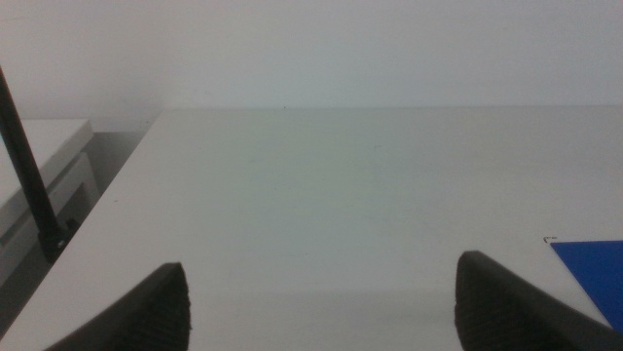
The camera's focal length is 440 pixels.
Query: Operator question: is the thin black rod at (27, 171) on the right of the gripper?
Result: Nope.
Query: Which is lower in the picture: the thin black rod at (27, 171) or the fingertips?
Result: The fingertips.
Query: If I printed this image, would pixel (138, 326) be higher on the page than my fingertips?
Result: Nope.
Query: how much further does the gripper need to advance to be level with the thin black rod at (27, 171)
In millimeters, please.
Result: About 272 mm.
